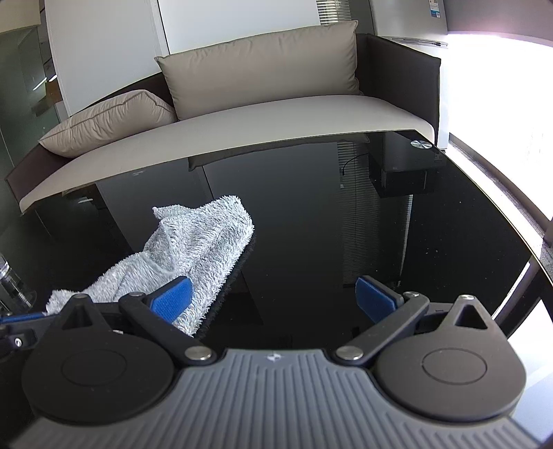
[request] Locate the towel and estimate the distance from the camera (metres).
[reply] <193, 248>, 0.228 meters
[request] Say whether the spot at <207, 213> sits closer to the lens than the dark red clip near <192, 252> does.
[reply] Not in frame
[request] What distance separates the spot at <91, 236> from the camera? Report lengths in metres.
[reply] 0.328
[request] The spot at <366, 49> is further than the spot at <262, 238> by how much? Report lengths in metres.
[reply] 0.720
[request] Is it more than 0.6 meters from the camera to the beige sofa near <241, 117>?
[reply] Yes
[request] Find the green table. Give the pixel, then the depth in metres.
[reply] Green table not found
